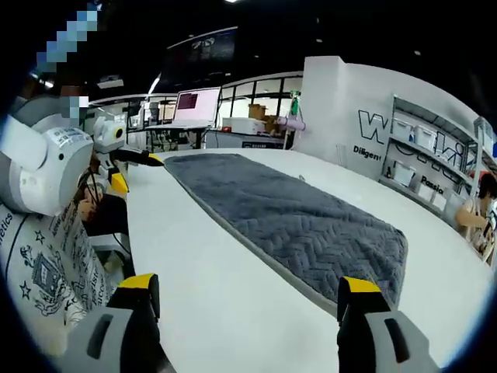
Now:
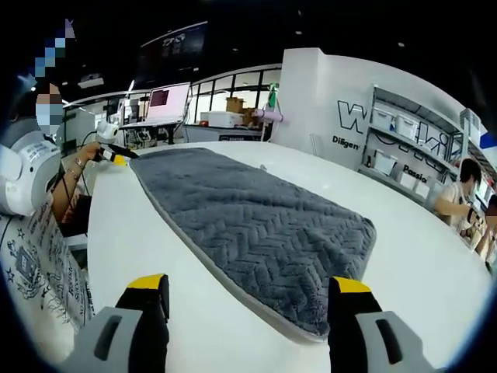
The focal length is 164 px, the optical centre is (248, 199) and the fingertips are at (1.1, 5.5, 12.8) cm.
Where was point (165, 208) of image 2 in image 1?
[223, 215]
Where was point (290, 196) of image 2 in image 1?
[336, 208]
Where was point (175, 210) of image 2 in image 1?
[235, 219]
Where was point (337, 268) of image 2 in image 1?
[385, 273]
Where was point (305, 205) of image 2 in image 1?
[350, 217]
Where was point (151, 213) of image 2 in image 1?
[203, 219]
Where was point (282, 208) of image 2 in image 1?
[332, 219]
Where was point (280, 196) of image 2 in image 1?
[329, 208]
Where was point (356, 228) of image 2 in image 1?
[391, 238]
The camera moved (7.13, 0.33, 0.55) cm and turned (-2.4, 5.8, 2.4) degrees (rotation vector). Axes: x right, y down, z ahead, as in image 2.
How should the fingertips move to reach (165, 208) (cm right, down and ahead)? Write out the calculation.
Match in image 1: (223, 215)
Lens distortion: too large to triangulate
Depth ≈ 24.8 cm
Right of the camera ≈ -13.8 cm
Down from the camera ≈ 1.6 cm
From the fingertips = (right, down, depth) - fingertips = (-13.8, 1.6, 24.8) - (1.1, 5.5, 12.8) = (-14.9, -3.9, 12.0) cm
If I closed now, would that point be between the fingertips? no
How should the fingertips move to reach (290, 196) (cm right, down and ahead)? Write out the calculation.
Match in image 1: (336, 208)
Lens distortion: too large to triangulate
Depth ≈ 34.1 cm
Right of the camera ≈ 8.9 cm
Down from the camera ≈ -0.5 cm
From the fingertips = (right, down, depth) - fingertips = (8.9, -0.5, 34.1) - (1.1, 5.5, 12.8) = (7.8, -6.0, 21.3) cm
If I closed now, would that point be between the fingertips? no
